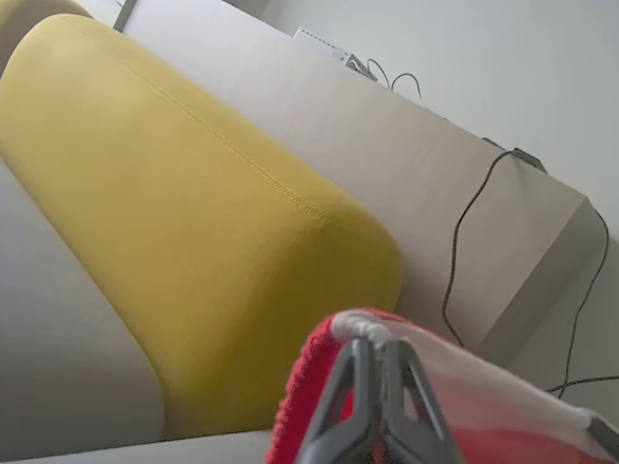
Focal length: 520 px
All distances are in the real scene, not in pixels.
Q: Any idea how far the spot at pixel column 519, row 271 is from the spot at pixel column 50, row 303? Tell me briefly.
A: Just about 710 millimetres.
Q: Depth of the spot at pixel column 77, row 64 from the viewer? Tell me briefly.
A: Maybe 1246 millimetres.
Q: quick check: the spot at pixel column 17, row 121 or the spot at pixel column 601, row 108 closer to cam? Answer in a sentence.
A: The spot at pixel column 601, row 108 sits closer.
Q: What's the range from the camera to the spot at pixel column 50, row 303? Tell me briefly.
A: 735 millimetres or so.
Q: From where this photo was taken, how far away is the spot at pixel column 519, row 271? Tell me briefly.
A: Roughly 833 millimetres from the viewpoint.
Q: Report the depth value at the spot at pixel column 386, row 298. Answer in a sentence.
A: I'd say 868 millimetres.
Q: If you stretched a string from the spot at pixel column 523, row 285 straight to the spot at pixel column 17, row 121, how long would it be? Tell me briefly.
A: Around 1197 millimetres, point to point.
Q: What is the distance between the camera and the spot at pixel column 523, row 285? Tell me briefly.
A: Approximately 828 millimetres.
